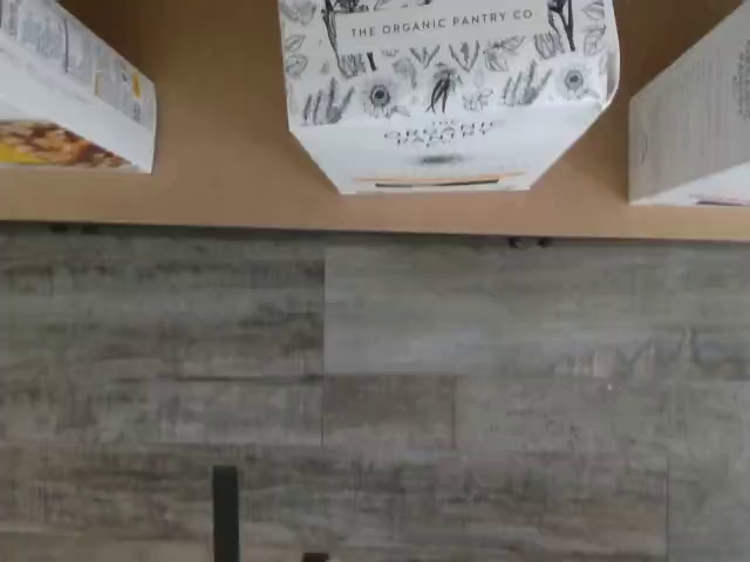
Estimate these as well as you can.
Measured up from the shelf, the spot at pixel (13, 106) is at 153 millimeters.
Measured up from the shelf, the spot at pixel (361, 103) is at 184 millimeters.
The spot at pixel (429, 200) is 0 millimeters above the shelf.
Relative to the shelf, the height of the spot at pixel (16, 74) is 161 millimeters.
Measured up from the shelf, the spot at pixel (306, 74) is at 184 millimeters.
